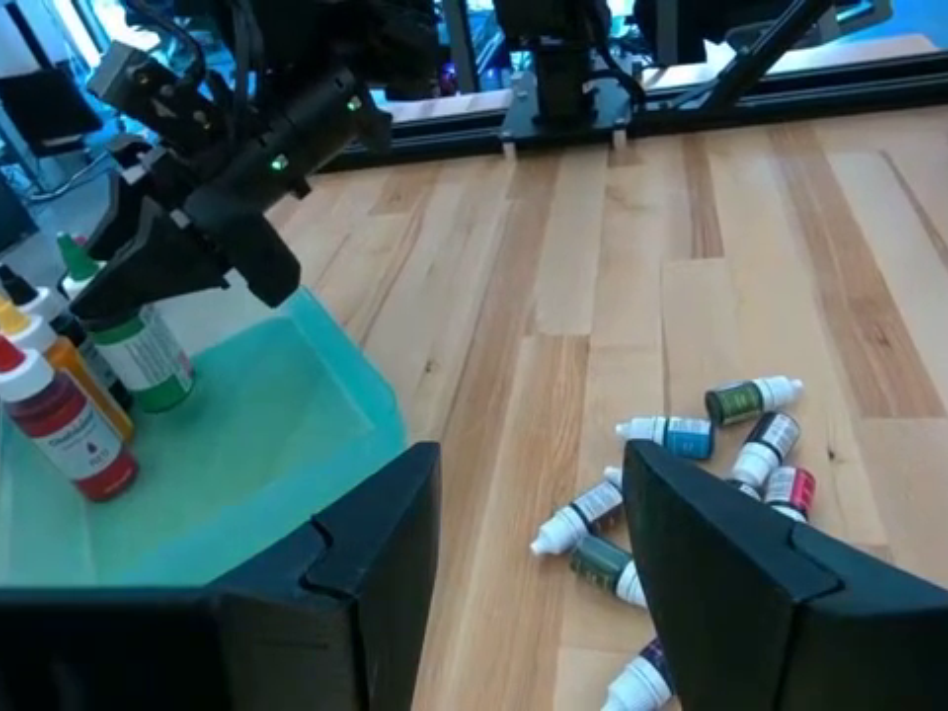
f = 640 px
Operator: Which arrow key, left or right, moves a cursor on this image from the small red bottle @ column 50, row 407 toward the small dark food coloring bottle @ column 603, row 563?
Robot: right
Operator: Would the small dark food coloring bottle @ column 603, row 563 have to shift left in the image to move horizontally toward the small red bottle @ column 50, row 407?
Robot: yes
Operator: If rows were numbered upward starting from the bottom edge, which of the small dark food coloring bottle @ column 603, row 563 or the small red bottle @ column 50, row 407 would be in a lower-numbered row?
Robot: the small dark food coloring bottle
